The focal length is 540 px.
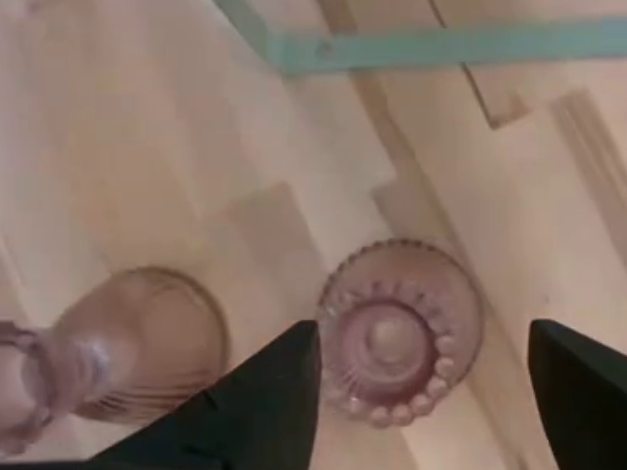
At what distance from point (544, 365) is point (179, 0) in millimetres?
230

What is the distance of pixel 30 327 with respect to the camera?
0.862ft

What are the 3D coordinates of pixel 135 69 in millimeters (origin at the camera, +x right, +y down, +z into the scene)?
(-78, -74, 260)

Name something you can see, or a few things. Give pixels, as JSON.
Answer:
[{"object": "pinkish glass candle stick holder", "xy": [399, 330]}]

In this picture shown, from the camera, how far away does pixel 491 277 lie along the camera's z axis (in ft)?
0.718

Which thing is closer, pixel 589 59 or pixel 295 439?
pixel 295 439

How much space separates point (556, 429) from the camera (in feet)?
0.290

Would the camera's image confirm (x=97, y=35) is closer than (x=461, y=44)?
No

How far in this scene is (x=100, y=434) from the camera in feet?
0.828

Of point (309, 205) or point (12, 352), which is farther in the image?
point (309, 205)

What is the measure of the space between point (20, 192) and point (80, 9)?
0.088 m

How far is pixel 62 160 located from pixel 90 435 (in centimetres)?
12.4

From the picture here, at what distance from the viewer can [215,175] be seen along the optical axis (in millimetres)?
248

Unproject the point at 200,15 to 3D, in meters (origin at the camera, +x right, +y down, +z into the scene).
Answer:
(-0.048, -0.097, 0.255)

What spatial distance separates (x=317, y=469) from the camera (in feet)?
0.760

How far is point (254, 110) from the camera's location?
0.246 m

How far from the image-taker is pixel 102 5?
0.871 ft
